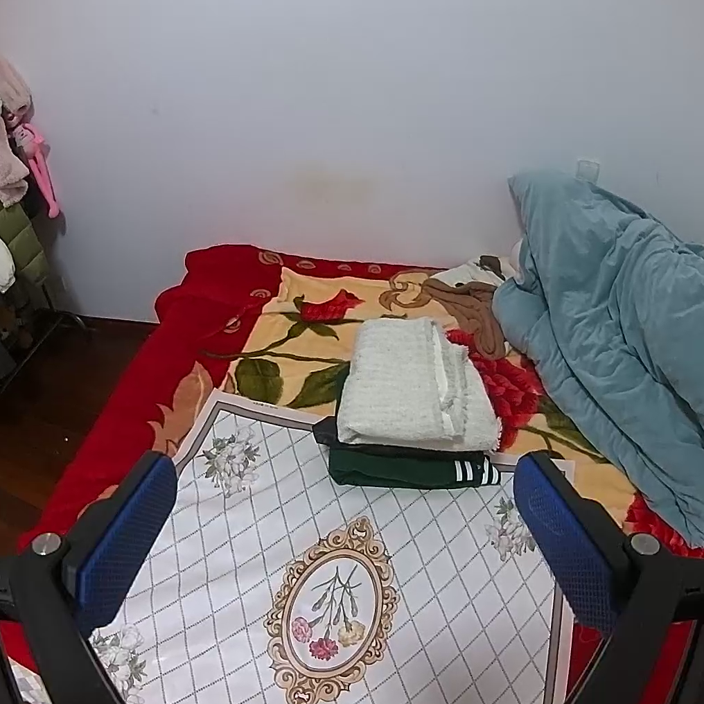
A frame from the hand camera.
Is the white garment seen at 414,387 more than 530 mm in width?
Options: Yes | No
No
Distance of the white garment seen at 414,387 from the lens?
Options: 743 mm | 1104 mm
743 mm
